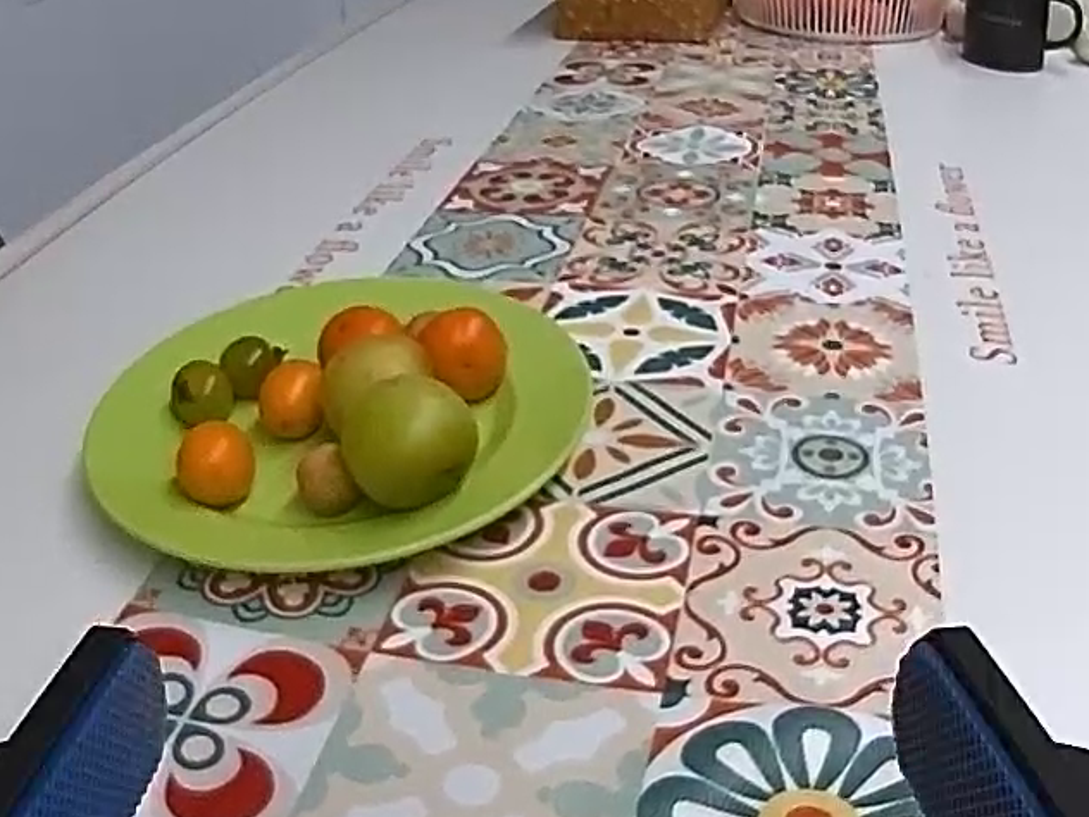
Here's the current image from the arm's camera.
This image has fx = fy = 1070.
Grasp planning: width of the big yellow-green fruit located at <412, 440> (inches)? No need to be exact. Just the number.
2
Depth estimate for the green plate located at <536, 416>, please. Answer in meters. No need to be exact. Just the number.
0.43
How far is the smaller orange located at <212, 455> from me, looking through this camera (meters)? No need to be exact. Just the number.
0.39
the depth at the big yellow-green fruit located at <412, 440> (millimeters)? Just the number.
373
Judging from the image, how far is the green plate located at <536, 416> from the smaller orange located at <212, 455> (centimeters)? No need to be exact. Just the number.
13
